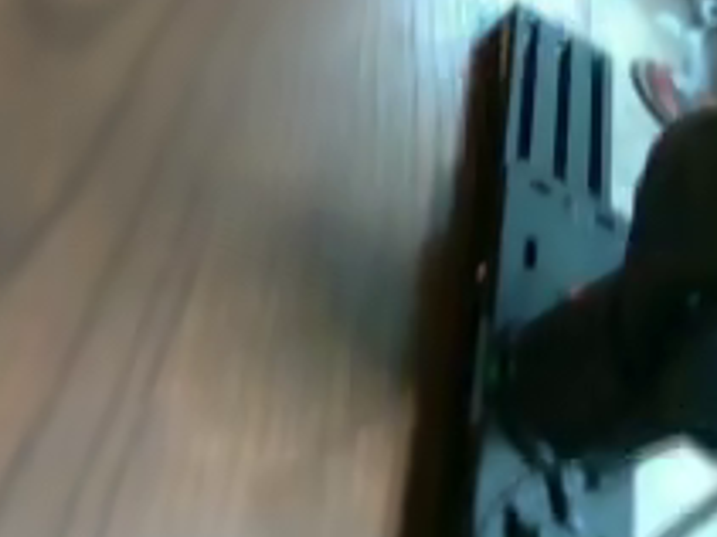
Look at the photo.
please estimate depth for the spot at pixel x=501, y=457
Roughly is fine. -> The spot at pixel x=501, y=457 sits 39 cm from the camera.
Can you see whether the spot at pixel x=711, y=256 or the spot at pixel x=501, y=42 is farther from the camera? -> Of the spot at pixel x=711, y=256 and the spot at pixel x=501, y=42, the one with the larger depth is the spot at pixel x=501, y=42.
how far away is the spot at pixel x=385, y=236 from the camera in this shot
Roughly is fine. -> The estimated depth of the spot at pixel x=385, y=236 from the camera is 44 cm.
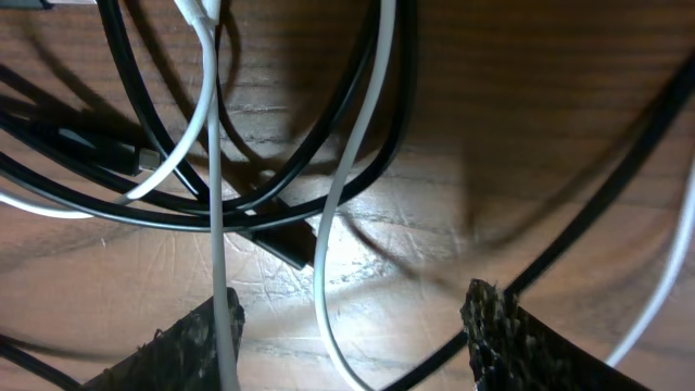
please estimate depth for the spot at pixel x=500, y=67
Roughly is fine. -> The spot at pixel x=500, y=67 sits 9 cm from the camera.
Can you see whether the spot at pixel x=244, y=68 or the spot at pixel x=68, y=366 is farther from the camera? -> Of the spot at pixel x=244, y=68 and the spot at pixel x=68, y=366, the one with the larger depth is the spot at pixel x=68, y=366.
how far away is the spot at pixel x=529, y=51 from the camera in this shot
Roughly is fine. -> The estimated depth of the spot at pixel x=529, y=51 from the camera is 9 cm.
